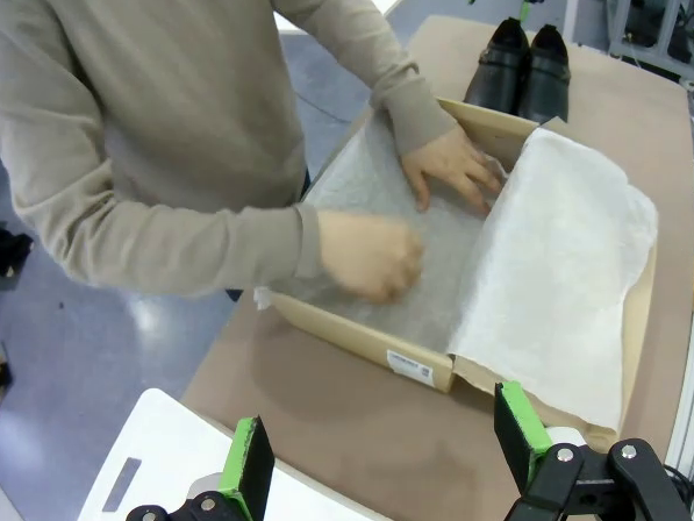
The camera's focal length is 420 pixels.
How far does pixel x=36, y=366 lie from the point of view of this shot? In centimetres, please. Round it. Approximately 177 cm.
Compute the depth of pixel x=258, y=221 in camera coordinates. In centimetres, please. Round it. Estimated at 39 cm.
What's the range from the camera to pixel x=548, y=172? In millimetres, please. The camera is 458 mm from pixel x=548, y=172.
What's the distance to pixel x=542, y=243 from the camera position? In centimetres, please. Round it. Its depth is about 43 cm.
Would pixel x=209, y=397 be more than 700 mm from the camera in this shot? Nope
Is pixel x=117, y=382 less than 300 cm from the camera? Yep
